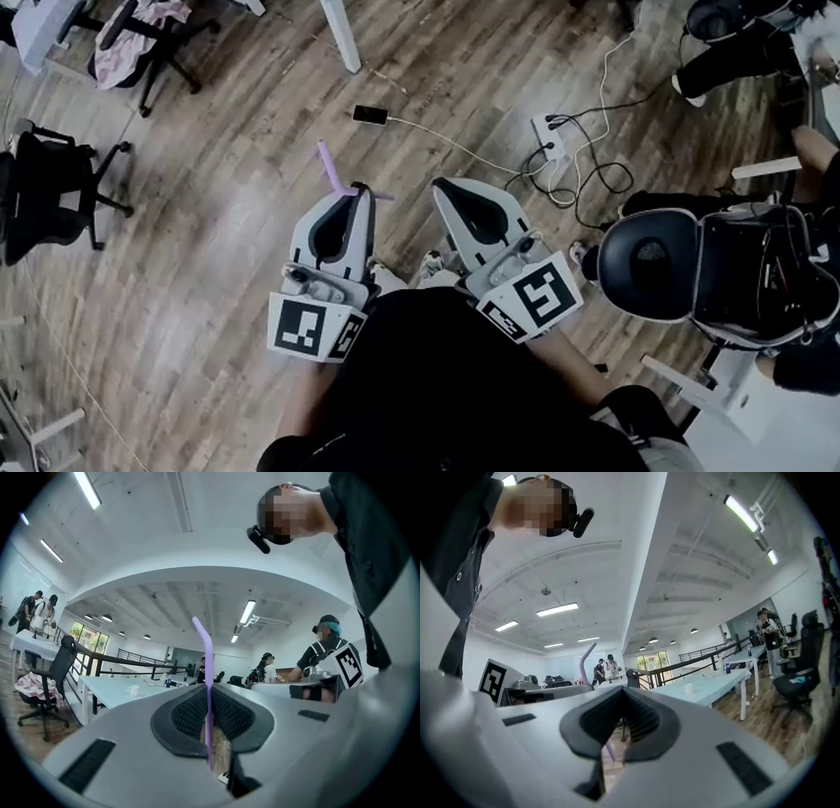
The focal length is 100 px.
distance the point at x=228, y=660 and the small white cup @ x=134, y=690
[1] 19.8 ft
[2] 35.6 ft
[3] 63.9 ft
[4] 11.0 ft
1

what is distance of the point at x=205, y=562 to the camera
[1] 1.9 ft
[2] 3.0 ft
2

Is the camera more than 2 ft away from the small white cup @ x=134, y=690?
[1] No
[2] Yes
2

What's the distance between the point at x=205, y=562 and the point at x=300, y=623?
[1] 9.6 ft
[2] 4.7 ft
1

